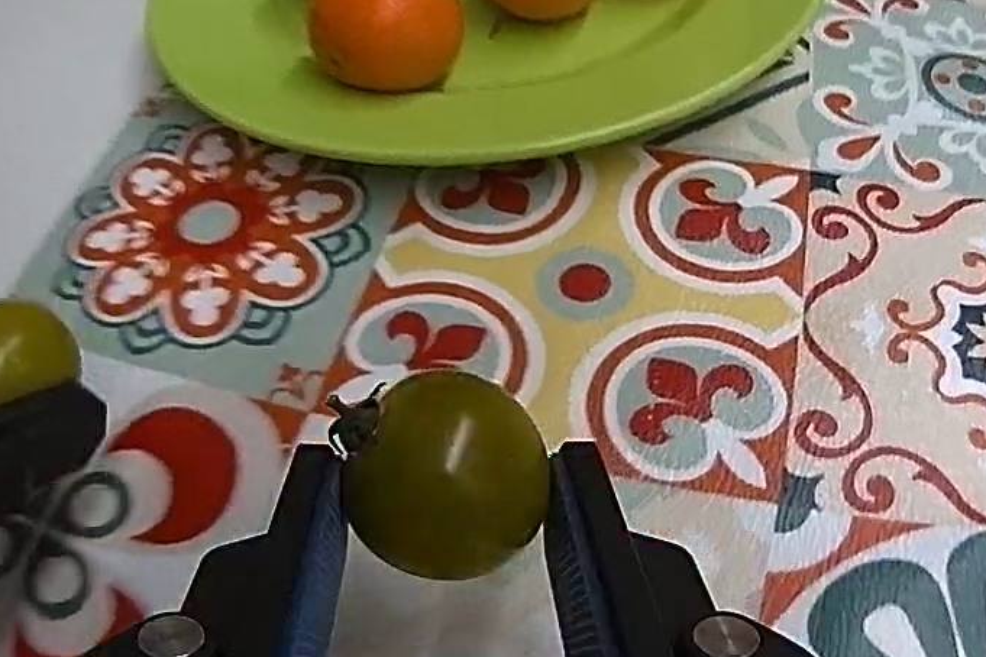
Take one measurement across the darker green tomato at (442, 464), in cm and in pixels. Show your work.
Actual size ~ 2.8 cm
Edge pixels: (426, 372), (463, 579)
Size in pixels = sqrt((463 - 426)**2 + (579 - 372)**2) = 210 px
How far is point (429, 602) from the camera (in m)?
0.155
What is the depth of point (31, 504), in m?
0.179
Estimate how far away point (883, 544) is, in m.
0.147
